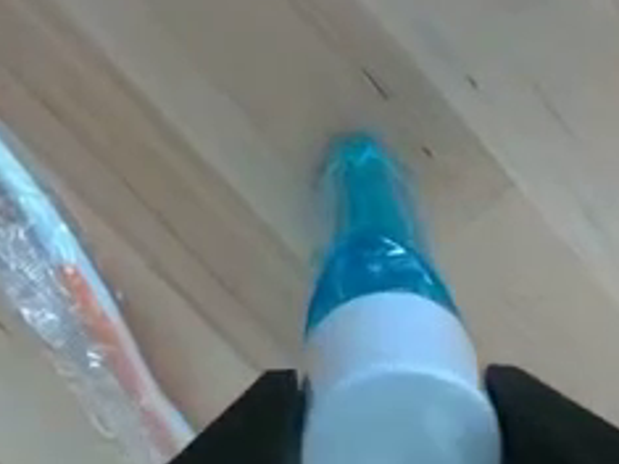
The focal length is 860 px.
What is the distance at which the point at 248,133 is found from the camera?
17.3cm

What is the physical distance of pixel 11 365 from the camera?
19.5 centimetres

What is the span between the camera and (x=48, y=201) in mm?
181

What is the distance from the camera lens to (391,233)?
0.127m

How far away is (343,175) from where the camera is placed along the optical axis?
16.5cm

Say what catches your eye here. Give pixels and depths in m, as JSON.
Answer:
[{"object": "white end cap", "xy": [380, 365], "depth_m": 0.089}]

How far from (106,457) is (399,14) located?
122 millimetres

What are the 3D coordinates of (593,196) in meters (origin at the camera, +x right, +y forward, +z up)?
(0.059, 0.175, 0.007)

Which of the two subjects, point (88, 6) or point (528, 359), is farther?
point (528, 359)

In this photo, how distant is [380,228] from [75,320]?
3.48 inches

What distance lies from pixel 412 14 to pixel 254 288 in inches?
2.60

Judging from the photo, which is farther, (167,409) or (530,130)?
(167,409)

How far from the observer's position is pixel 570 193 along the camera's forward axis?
175mm

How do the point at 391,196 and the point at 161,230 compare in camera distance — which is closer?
the point at 391,196

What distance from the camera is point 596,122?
16.9cm

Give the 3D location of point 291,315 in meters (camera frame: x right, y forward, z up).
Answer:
(-0.004, 0.188, -0.018)

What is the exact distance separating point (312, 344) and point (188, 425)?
10.4 centimetres

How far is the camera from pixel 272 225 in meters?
0.180
